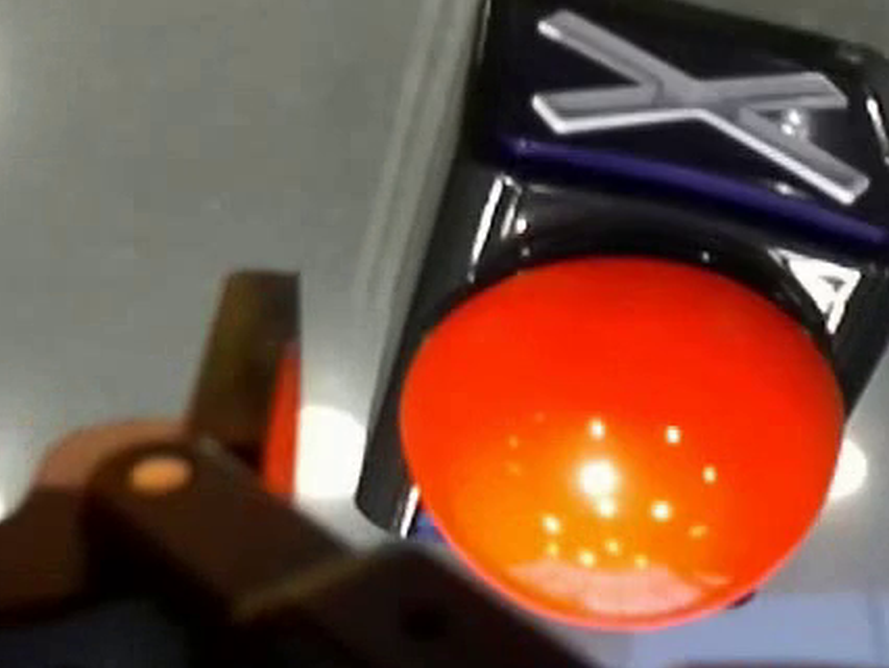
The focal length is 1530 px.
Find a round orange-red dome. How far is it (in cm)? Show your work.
Pixel: (625, 397)
Opposite edges: (403, 442), (839, 442)
Apparent size = 839 − 403 = 436 px
Real size ≈ 8.3 cm
Depth = focal length × real size ÷ apparent size = 1530 × 8.3 ÷ 436 = 29.1 cm
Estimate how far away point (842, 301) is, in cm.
29.4
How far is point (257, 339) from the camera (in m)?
0.14
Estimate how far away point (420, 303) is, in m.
0.31
